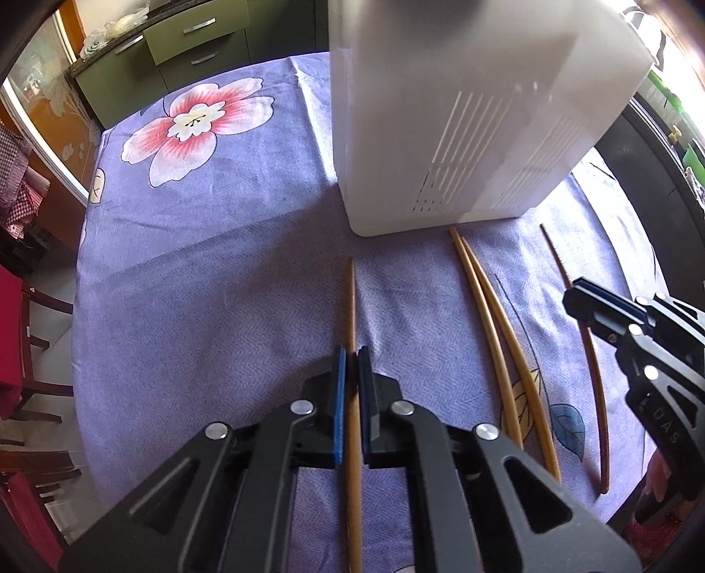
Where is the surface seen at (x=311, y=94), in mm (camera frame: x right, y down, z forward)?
(-35, -179, 200)

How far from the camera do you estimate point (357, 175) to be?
0.332 feet

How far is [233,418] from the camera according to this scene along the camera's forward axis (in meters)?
0.115

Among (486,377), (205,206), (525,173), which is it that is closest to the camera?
(525,173)

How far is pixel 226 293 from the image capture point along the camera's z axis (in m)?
0.136

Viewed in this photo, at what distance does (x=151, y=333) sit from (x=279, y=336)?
0.264 ft

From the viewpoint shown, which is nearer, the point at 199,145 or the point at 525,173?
the point at 525,173

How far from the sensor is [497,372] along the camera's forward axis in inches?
4.92

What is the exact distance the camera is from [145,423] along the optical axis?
108 millimetres

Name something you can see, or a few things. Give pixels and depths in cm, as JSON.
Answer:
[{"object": "pale wooden chopstick", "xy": [350, 304], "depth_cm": 13.6}]

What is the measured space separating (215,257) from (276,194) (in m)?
0.054

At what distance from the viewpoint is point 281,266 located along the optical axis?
143 millimetres

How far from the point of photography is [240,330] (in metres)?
0.130

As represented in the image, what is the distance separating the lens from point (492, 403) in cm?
12.2

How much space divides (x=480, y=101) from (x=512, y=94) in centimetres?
1.3

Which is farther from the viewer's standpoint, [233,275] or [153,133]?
[153,133]

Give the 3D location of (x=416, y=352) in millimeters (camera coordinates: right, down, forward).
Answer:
(33, 32, 130)

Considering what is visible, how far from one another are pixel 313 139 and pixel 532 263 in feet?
0.580
